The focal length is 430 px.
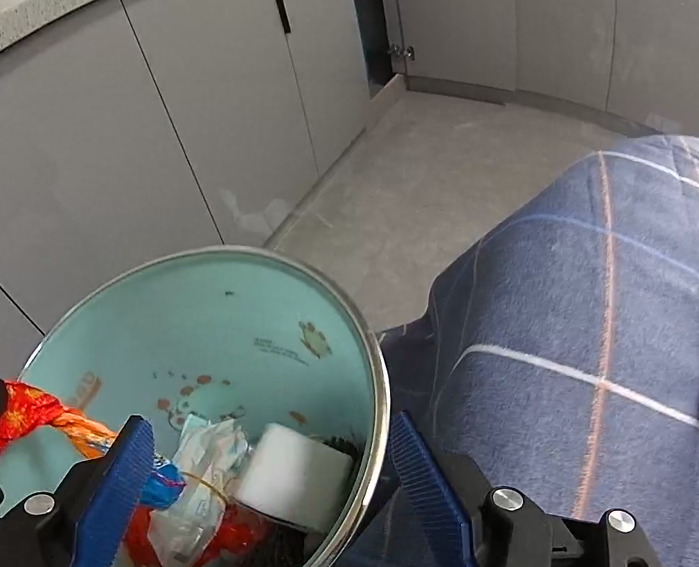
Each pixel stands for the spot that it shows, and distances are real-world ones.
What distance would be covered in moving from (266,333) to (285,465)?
9.0cm

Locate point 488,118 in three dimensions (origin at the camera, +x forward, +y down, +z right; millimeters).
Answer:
(1485, -619, 547)

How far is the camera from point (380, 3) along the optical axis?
145.6 centimetres

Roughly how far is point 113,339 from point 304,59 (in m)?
0.91

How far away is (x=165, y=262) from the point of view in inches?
9.74

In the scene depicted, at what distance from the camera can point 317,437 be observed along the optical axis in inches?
12.59

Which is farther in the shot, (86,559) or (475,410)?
(475,410)

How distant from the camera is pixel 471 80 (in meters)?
1.53

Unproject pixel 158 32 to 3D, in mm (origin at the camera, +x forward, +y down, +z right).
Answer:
(554, -414, -285)

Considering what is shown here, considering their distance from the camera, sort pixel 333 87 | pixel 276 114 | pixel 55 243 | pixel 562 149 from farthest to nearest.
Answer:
pixel 562 149 → pixel 333 87 → pixel 276 114 → pixel 55 243

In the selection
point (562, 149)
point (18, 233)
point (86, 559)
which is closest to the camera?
point (86, 559)

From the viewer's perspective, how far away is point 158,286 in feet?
0.84

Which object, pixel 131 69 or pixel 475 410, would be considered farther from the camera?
pixel 131 69

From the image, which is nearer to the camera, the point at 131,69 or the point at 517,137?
the point at 131,69

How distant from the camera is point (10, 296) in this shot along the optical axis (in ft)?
1.48

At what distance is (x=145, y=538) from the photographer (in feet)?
0.73

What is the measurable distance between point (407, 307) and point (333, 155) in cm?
52.6

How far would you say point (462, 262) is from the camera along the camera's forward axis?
27.0 centimetres

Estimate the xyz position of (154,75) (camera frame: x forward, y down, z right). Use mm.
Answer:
(580, -344, -297)

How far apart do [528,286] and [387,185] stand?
110.4 cm

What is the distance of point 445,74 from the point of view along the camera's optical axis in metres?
1.56

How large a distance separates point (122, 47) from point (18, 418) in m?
0.58

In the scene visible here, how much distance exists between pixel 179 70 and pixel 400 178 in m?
0.78
